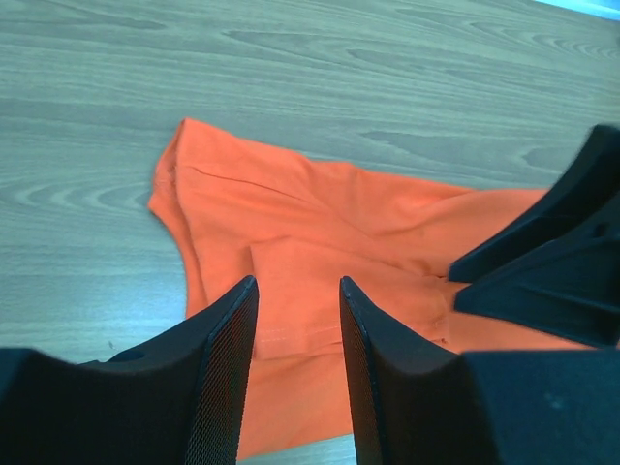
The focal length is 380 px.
the orange cloth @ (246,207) forward offset from the fingertips along the tool axis (inches) ... 5
